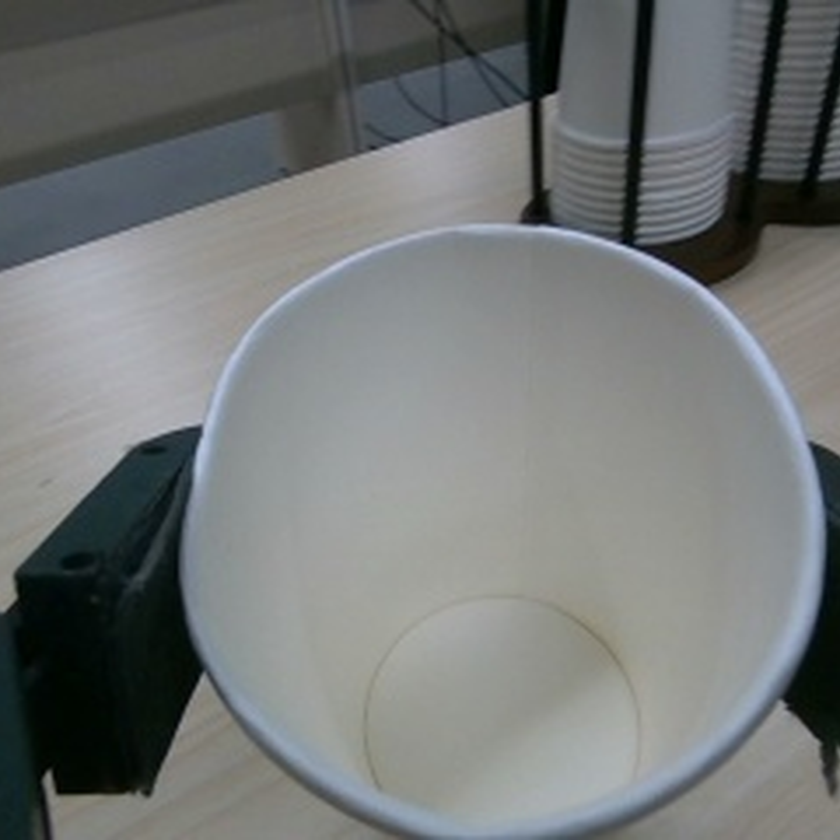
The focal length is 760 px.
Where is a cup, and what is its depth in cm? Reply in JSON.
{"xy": [502, 547], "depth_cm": 13.5}
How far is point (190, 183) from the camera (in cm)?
205.4
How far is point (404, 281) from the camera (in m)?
0.091
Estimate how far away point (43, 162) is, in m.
1.418
